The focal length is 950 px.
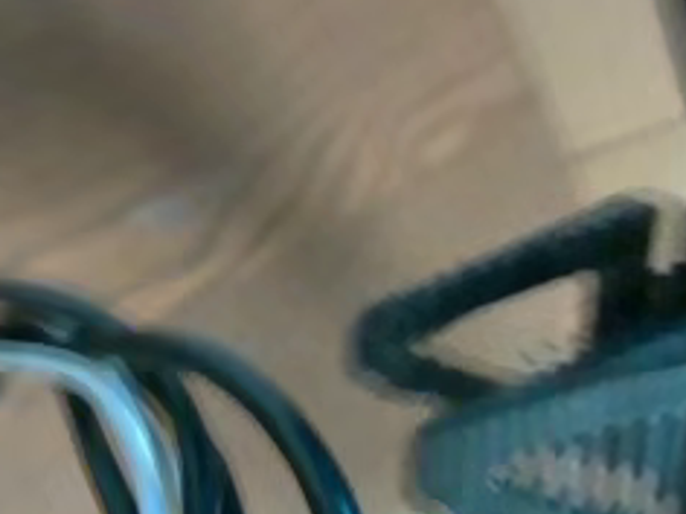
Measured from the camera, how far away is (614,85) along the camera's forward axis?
840mm

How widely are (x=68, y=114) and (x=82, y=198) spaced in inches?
1.49

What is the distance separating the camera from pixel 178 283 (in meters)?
0.428

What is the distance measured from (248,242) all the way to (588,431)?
33.3cm

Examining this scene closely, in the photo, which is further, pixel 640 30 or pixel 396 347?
pixel 640 30

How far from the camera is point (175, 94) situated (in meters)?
0.468

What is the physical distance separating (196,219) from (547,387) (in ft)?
1.028

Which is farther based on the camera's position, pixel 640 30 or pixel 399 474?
pixel 640 30

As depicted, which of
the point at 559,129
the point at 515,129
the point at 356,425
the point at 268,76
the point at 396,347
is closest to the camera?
the point at 396,347

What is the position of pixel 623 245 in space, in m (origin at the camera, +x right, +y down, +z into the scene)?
(0.066, -0.002, 0.220)

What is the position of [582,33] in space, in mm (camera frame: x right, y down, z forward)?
(211, -194, 839)

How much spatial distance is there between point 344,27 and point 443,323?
1.443 feet

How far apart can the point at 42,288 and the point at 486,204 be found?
419 mm

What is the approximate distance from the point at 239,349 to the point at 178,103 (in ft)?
0.406

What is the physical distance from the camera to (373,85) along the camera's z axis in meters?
0.633

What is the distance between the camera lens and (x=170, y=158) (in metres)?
0.449

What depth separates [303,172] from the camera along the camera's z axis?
535 mm

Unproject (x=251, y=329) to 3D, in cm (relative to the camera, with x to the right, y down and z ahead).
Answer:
(-4.4, 3.6, 45.8)

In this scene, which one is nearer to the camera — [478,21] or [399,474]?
[399,474]

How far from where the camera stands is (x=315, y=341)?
0.493 metres

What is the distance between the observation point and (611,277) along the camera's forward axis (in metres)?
0.223

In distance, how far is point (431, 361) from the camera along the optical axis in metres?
0.217

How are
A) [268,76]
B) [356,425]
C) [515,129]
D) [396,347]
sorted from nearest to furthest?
[396,347] < [356,425] < [268,76] < [515,129]
